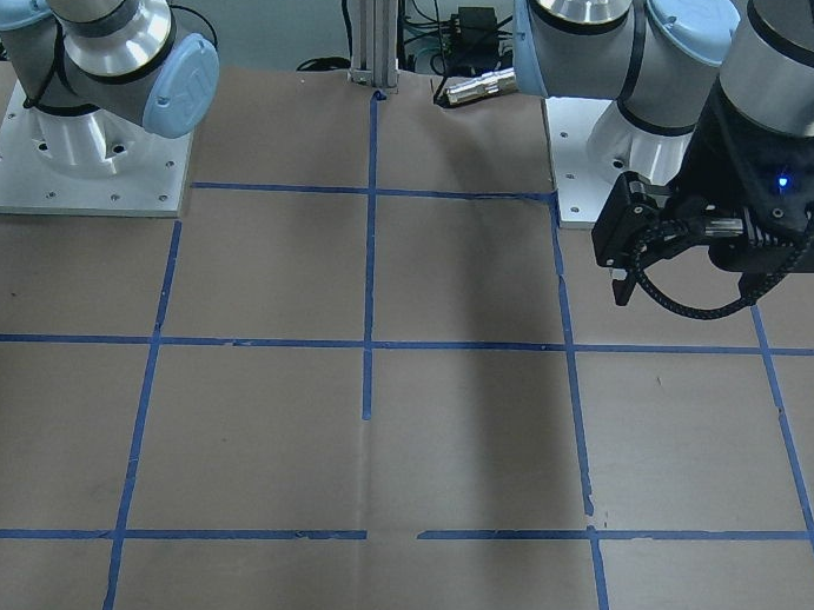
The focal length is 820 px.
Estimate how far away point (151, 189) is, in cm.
105.9
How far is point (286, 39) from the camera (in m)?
2.273
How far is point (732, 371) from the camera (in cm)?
98.0
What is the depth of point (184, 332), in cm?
96.9
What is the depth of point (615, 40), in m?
0.930
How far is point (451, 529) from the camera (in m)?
0.861
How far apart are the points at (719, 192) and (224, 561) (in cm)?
59.2
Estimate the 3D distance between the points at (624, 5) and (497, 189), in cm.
27.5
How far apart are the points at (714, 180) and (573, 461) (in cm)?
48.5
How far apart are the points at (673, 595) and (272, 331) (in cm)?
53.7
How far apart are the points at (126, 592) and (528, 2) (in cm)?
77.3
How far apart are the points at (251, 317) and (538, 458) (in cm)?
38.1
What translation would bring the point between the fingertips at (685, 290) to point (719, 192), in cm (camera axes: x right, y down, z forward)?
-1.7, -3.7, -11.8
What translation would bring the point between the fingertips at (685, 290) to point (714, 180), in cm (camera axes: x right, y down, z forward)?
-2.1, -4.3, -12.0
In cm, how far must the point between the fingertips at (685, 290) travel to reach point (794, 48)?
21.4
